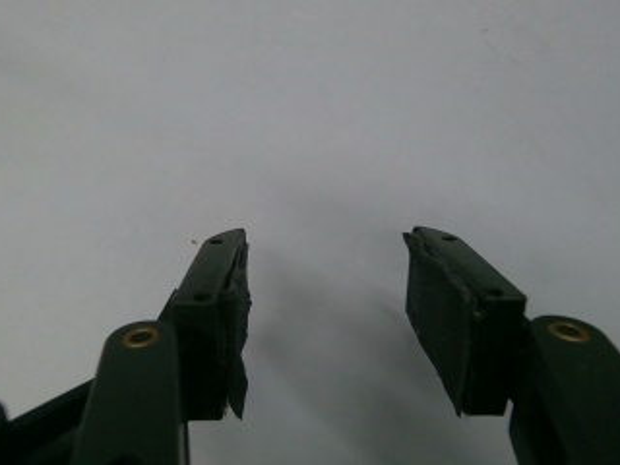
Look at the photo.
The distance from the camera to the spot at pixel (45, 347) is one hundred thirteen millimetres.
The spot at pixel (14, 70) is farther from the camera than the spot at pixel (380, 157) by twenty-seven millimetres.
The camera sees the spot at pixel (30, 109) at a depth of one hundred fifty-six millimetres.
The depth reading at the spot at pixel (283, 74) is one hundred sixty millimetres.
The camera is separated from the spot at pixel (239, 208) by one hundred thirty-two millimetres.
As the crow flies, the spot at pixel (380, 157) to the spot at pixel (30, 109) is one hundred thirty-three millimetres.
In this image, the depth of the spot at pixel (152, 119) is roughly one hundred fifty-one millimetres.
